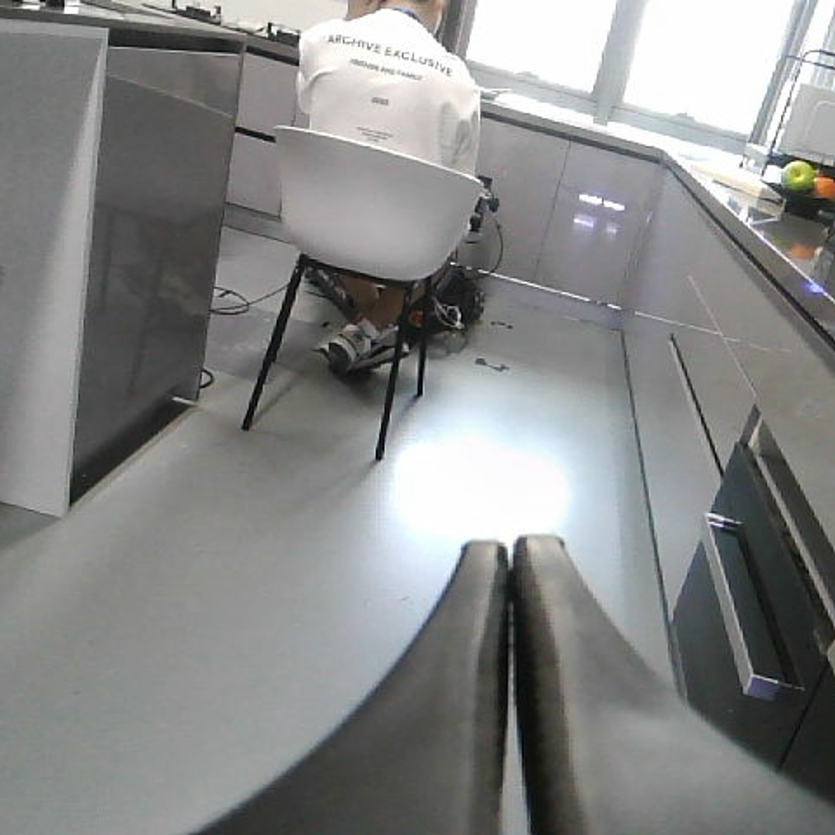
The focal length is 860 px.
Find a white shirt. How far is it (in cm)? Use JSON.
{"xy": [381, 82], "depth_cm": 199.0}
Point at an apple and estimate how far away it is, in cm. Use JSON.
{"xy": [795, 181], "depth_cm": 222.6}
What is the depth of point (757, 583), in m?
1.24
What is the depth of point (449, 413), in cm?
263.2
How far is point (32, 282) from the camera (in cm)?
153.9
